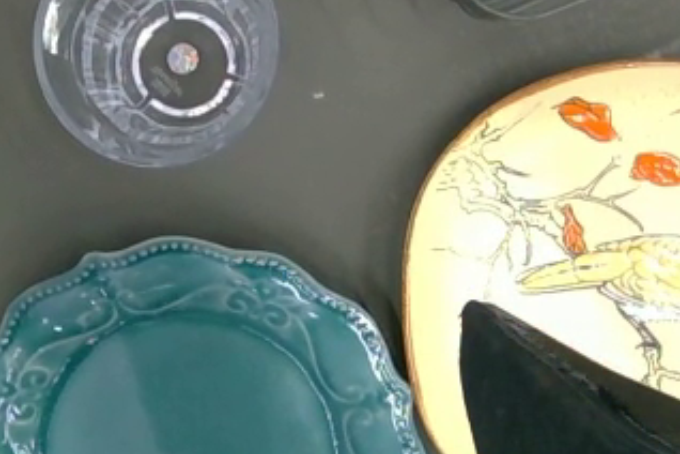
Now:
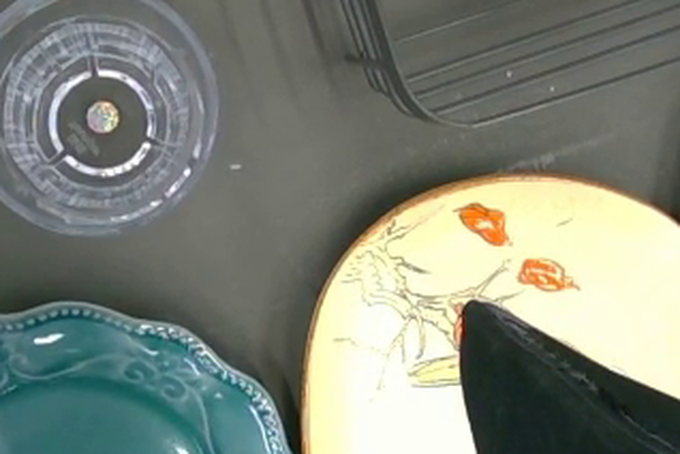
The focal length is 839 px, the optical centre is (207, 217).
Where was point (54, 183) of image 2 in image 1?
[141, 125]
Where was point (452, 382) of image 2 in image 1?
[563, 293]
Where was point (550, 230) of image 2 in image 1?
[663, 120]
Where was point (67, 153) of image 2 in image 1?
[152, 96]
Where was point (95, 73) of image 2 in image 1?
[172, 17]
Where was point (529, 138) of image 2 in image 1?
[631, 31]
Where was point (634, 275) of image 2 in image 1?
out of view
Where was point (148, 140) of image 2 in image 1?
[229, 77]
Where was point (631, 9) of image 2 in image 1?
out of view
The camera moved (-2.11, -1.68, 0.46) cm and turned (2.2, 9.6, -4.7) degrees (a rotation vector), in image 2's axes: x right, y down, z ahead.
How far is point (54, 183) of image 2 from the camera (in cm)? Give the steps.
Match in image 1: (141, 125)
Lens distortion: small
Without the rotation = (141, 125) rotated by (-2.2, -9.6, 4.7) degrees = (4, 144)
Disparity in x = 4 - 54 = -50 px
Pixels from centre = 4 - 207 = -203 px
Depth = (focal length × move right - pixels from centre × move ahead) / disparity = (839 × (-2.11) - (-203) × 0.46) / (-50) = (-1770.29 - (-93.38)) / (-50) = -1676.91 / (-50) = 33.5 cm
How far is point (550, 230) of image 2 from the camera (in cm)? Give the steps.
Match in image 1: (663, 120)
Lens distortion: small
Without the rotation = (663, 120) rotated by (-2.2, -9.6, 4.7) degrees = (498, 188)
Disparity in x = 498 - 550 = -52 px
Pixels from centre = 498 - 207 = 291 px
Depth = (focal length × move right - pixels from centre × move ahead) / disparity = (839 × (-2.11) - 291 × 0.46) / (-52) = (-1770.29 - 133.86) / (-52) = -1904.15 / (-52) = 36.6 cm
